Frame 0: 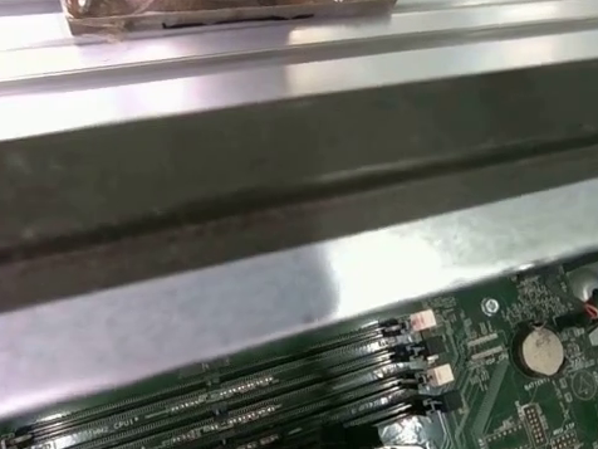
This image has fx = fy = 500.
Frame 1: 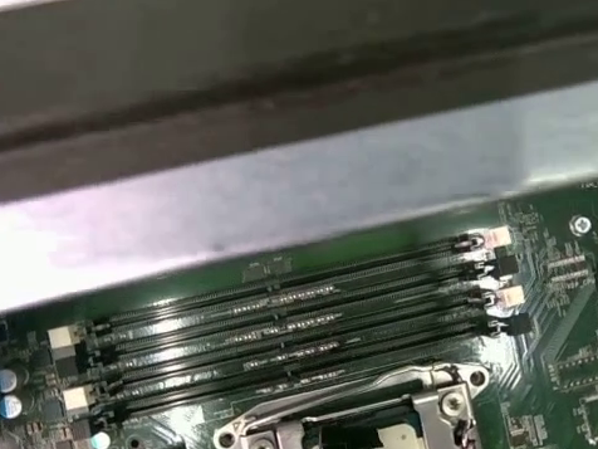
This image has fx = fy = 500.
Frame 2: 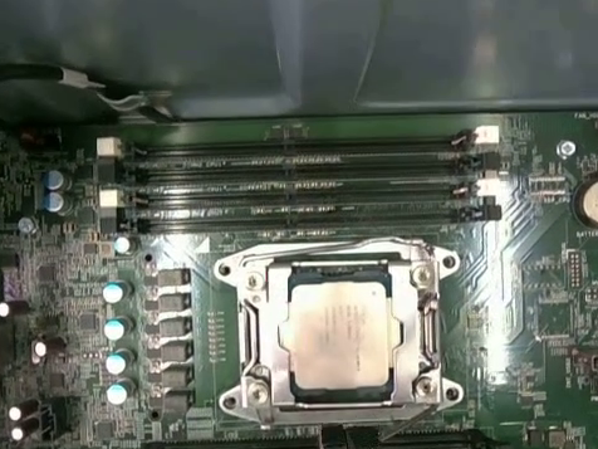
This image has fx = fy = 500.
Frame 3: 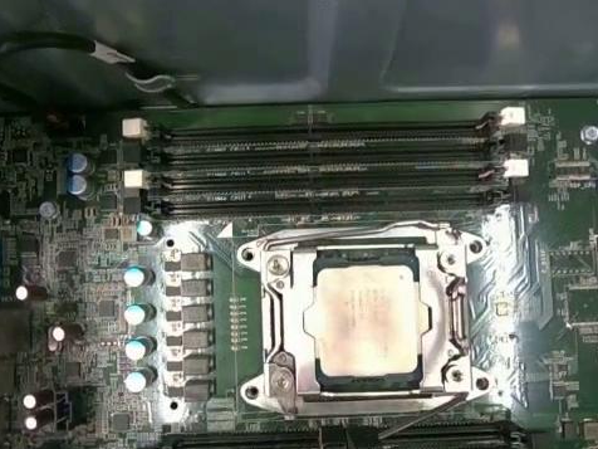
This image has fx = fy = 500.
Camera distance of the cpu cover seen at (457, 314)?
7.7 in

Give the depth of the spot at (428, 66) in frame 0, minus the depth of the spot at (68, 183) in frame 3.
2.4 in

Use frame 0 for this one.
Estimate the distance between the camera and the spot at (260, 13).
9.6 in

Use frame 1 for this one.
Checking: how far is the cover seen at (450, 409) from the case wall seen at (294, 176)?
6.4 in

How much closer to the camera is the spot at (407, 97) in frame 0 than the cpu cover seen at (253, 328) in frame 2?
6.3 in

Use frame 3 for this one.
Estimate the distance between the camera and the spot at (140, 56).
7.0 in

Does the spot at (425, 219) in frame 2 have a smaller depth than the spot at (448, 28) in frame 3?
No

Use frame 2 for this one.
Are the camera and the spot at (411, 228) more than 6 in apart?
Yes

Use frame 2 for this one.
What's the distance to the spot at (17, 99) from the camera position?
7.1 in

